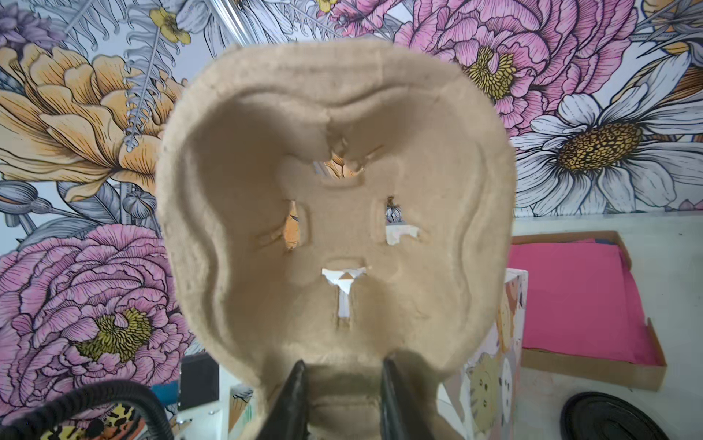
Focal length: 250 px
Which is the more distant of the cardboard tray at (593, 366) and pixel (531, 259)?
From the camera's viewpoint, the farther of the cardboard tray at (593, 366) and pixel (531, 259) is pixel (531, 259).
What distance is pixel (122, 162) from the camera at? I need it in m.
Pixel (122, 162) lies at roughly 0.449m from the camera.
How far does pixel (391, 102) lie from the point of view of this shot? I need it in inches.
The z-distance from the camera to pixel (391, 102) is 2.9in.
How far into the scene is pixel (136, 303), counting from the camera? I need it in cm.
The z-distance from the camera to pixel (136, 303) is 46.2cm.
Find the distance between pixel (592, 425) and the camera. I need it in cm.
The estimated depth of pixel (592, 425) from the camera is 27.6cm.
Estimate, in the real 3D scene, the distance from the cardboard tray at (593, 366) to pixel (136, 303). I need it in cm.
A straight line from the cardboard tray at (593, 366) to pixel (136, 303) would be 72.7cm long.
